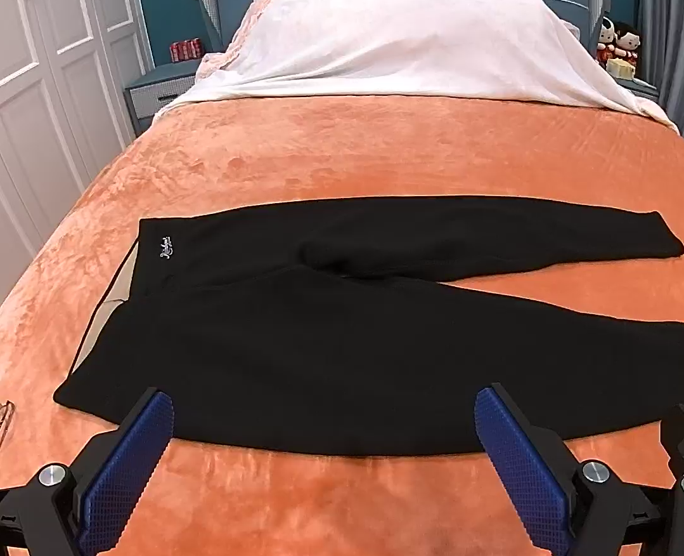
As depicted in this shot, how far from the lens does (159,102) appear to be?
5.285ft

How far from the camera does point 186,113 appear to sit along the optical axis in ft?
3.261

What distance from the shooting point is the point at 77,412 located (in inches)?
13.27

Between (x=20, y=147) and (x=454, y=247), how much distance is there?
4.627ft

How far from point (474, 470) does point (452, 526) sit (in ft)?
0.177

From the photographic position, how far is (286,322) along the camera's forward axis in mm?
414

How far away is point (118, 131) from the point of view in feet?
5.156

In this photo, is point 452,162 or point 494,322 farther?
point 452,162

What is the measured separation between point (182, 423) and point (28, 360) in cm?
26.3

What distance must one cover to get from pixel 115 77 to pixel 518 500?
2073mm

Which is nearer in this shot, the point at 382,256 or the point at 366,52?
the point at 382,256

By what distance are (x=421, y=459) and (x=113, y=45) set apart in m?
2.051

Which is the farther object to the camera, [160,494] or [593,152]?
[593,152]

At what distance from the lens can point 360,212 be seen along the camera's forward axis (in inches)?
22.01

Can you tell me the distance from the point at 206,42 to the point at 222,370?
1.941 metres

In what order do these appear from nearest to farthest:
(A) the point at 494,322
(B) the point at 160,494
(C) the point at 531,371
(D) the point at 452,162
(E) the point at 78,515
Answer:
(E) the point at 78,515 → (B) the point at 160,494 → (C) the point at 531,371 → (A) the point at 494,322 → (D) the point at 452,162

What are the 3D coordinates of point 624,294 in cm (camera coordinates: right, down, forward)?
(37.9, 2.0, 42.8)

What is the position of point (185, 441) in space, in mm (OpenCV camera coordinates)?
(-145, 152, 323)

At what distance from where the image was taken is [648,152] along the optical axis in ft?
2.570

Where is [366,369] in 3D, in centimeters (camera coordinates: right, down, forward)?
(2.4, 8.8, 37.1)

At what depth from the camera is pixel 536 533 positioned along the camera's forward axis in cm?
6.9

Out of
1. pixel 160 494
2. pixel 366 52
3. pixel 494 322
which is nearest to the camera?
pixel 160 494

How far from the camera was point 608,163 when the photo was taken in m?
0.713
